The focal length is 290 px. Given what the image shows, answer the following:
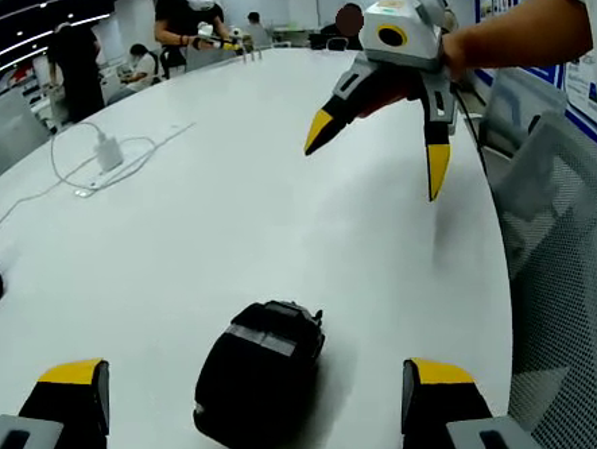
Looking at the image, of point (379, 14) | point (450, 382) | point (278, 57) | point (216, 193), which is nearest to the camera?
point (450, 382)

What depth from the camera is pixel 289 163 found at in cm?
41.2

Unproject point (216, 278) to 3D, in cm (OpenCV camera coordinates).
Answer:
(-7.6, 5.0, 25.4)

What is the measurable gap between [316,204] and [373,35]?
0.199 meters

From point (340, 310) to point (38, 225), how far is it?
475 mm

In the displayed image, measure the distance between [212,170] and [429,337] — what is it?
35.7 cm

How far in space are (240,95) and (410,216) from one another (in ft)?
2.095

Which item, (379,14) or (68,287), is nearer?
(379,14)

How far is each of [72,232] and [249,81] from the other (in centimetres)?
78.7

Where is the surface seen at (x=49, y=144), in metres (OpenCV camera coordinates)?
(-0.826, -0.281, 0.659)

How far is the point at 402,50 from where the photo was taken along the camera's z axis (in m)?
0.211

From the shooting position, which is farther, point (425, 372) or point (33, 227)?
point (33, 227)

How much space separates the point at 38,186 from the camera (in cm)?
43.0

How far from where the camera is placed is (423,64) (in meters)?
0.219

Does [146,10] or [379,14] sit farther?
[146,10]

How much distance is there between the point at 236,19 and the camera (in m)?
4.903

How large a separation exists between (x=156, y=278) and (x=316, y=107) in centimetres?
52.7

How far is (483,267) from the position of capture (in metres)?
0.253

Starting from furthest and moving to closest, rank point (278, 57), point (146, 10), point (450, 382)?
point (146, 10)
point (278, 57)
point (450, 382)

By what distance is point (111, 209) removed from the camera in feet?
1.132

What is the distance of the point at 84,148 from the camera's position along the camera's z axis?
1.822 feet

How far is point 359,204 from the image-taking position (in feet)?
1.099

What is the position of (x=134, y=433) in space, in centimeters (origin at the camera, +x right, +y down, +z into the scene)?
(-11.4, 15.3, 13.9)
